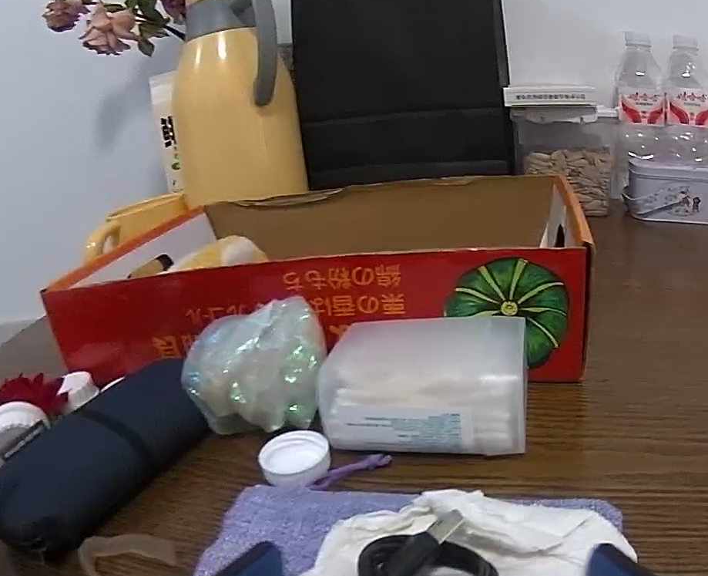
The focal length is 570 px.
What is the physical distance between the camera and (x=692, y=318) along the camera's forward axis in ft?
1.063

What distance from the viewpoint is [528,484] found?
0.201 metres

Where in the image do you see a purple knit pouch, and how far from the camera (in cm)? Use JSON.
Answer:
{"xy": [284, 516], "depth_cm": 19.7}

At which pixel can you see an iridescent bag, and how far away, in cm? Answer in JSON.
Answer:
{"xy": [257, 373], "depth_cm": 23.5}

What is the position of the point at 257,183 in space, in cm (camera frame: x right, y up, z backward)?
(-10.4, 11.4, -60.4)

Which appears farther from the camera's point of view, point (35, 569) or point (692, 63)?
point (692, 63)

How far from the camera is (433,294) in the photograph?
26.8cm

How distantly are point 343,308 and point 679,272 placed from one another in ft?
0.963

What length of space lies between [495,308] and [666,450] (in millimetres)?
102

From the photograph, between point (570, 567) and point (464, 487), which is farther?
point (464, 487)

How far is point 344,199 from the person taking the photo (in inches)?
19.77

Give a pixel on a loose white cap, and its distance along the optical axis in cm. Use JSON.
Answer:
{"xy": [293, 459], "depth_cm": 22.6}

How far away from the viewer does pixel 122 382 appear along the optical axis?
0.285 m

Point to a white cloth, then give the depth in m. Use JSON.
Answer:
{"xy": [515, 531], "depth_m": 0.154}

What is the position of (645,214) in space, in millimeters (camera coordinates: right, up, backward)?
(313, 93, -573)

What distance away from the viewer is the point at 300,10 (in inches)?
26.25

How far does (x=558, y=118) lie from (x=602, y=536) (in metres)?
0.512

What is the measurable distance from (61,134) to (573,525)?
1.115 meters

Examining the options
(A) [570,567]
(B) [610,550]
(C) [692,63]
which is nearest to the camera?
(B) [610,550]

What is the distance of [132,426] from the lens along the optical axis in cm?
24.4

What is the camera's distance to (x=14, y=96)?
0.993 m
